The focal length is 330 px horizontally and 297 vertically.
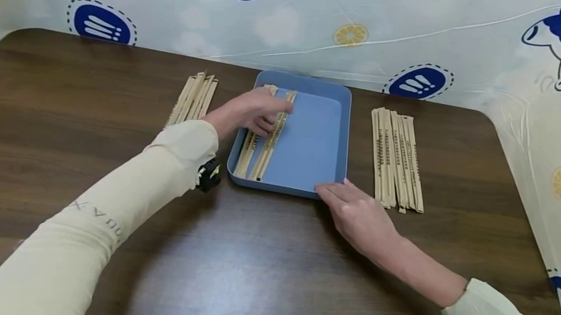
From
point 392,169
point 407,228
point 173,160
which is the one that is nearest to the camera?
point 173,160

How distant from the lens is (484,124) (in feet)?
2.330

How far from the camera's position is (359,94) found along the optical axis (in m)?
0.729

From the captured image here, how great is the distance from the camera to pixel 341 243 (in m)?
0.510

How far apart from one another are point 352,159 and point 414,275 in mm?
249

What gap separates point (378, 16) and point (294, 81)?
0.732ft

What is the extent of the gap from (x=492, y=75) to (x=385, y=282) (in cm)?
50.2

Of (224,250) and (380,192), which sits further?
(380,192)

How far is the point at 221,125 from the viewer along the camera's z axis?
0.430 metres

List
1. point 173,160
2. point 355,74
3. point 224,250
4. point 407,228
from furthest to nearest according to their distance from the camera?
point 355,74 → point 407,228 → point 224,250 → point 173,160

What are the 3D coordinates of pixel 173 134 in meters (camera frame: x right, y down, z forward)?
(-0.116, -0.028, 0.378)

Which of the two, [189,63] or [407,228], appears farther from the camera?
[189,63]

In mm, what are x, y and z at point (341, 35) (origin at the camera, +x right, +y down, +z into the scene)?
(111, -246, 584)

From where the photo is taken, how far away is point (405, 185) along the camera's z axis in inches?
22.54

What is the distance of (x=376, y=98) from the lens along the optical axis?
0.718m

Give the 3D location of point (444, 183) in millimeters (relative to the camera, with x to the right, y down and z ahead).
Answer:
(294, 53, 582)

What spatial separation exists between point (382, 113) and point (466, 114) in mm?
227

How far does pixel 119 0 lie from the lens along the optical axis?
603mm

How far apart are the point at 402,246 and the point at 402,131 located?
295mm

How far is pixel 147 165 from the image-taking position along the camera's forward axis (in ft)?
1.127

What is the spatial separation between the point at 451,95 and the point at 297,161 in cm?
40.1

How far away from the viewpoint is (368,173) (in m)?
0.583

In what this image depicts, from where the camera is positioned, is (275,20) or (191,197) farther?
(275,20)
